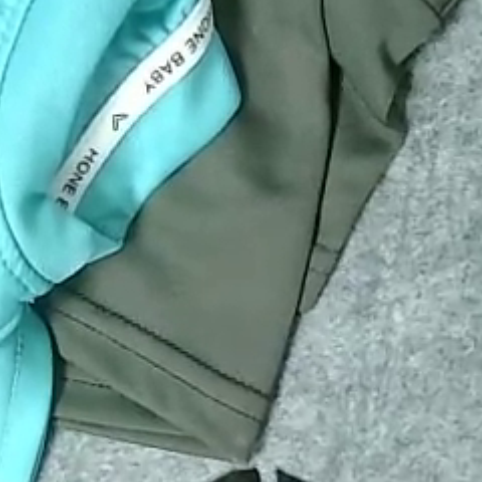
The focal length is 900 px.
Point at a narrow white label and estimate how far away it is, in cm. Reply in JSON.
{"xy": [177, 57], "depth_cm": 22.1}
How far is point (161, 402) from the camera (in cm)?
24.3
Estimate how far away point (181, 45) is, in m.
0.220
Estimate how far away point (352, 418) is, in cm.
24.1
